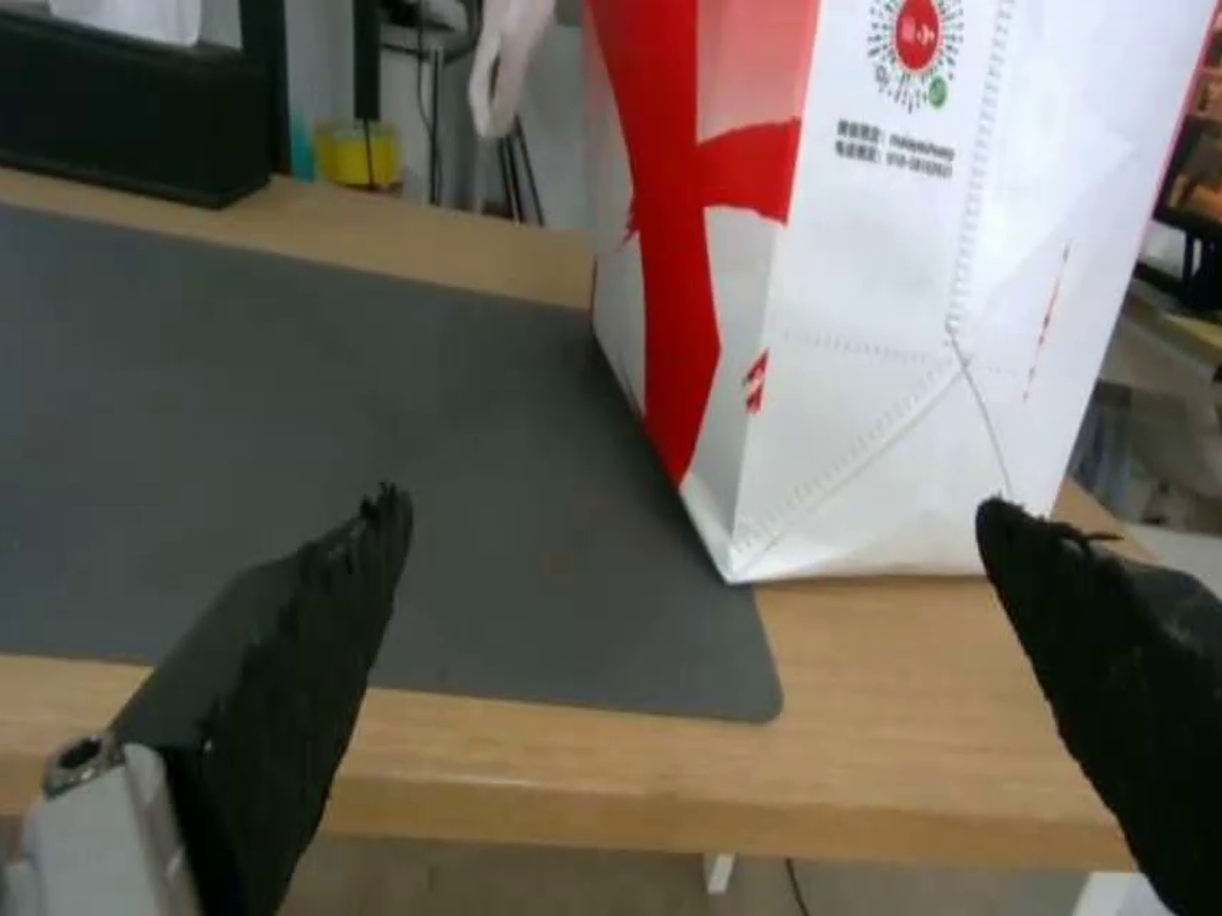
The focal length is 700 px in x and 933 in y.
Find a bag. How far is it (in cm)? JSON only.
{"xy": [872, 316], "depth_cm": 33.1}
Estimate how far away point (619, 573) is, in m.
0.38
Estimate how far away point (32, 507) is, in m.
0.33
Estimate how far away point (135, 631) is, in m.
0.29
